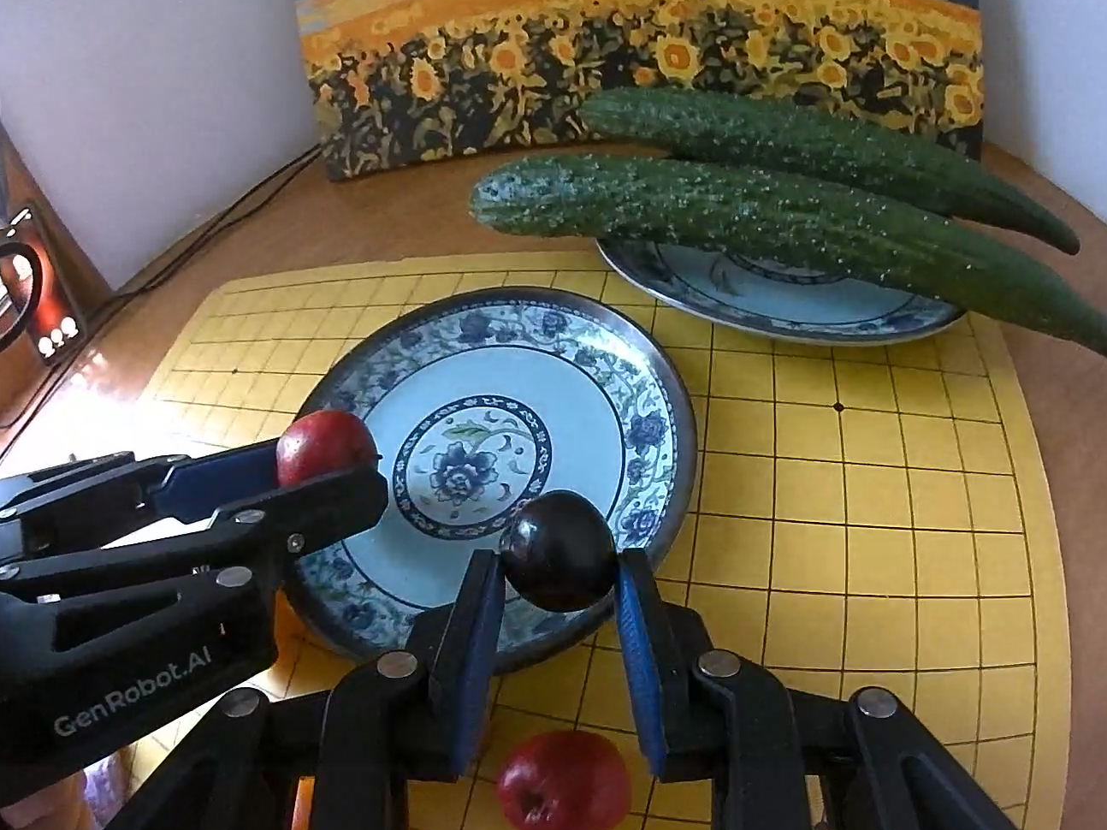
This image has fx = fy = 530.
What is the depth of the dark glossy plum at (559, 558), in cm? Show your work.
True size ≈ 2.7 cm
Endpoints: (532, 500), (583, 609)
Size in the image = √((583 - 532)² + (609 - 500)²) = 120 px
Depth = focal length · true size / size in the image = 530 · 2.7 / 120 = 11.9 cm
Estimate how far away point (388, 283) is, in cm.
25.6
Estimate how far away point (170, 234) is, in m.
0.403
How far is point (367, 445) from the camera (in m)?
0.154
